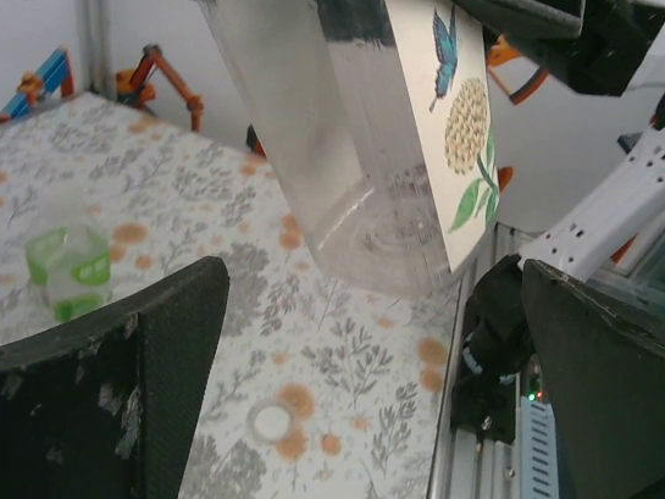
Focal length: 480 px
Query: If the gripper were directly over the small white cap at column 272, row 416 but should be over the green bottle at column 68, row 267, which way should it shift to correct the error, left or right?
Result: left
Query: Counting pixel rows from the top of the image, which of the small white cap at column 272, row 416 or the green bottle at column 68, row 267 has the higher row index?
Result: the small white cap
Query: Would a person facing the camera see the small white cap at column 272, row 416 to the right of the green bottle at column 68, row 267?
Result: no
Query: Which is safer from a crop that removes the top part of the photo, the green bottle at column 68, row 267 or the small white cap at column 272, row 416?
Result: the small white cap
